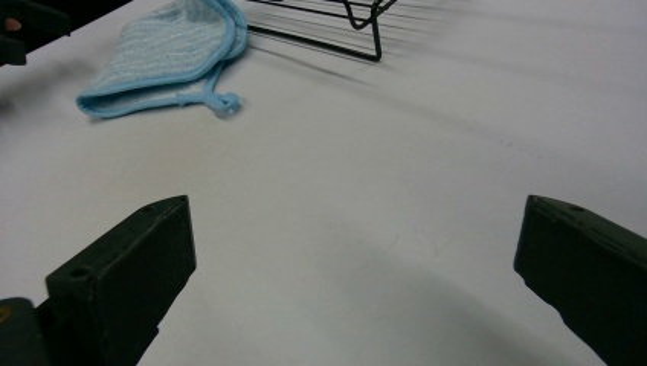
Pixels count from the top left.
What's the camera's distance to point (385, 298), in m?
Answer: 0.138 m
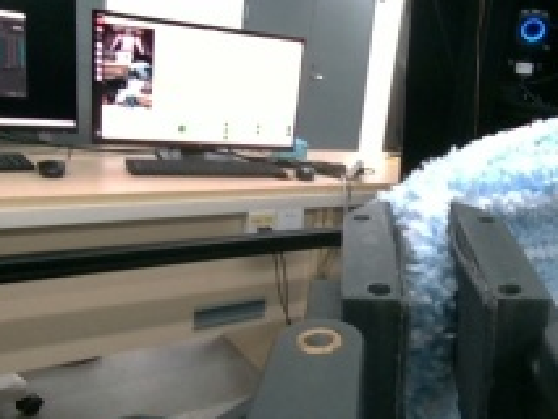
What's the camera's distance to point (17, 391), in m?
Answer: 1.694 m
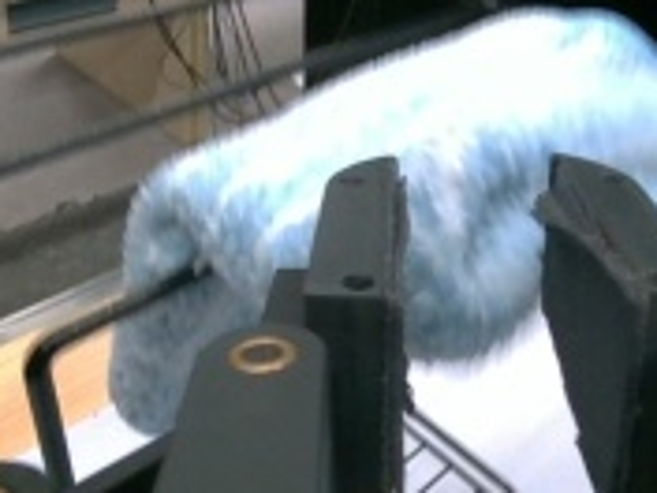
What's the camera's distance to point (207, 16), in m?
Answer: 1.676 m
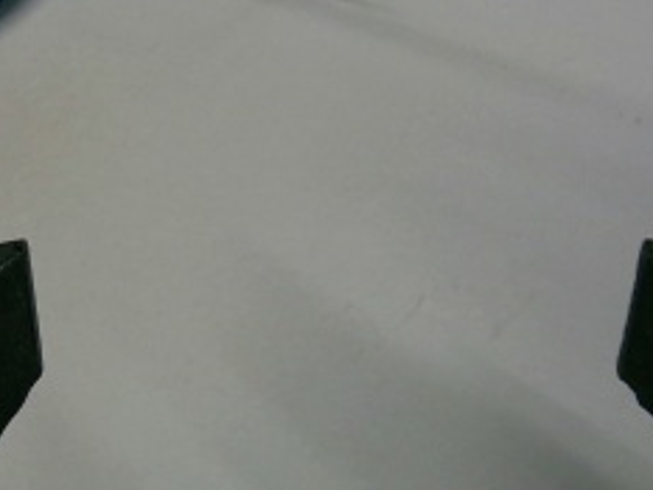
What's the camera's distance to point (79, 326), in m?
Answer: 0.159 m
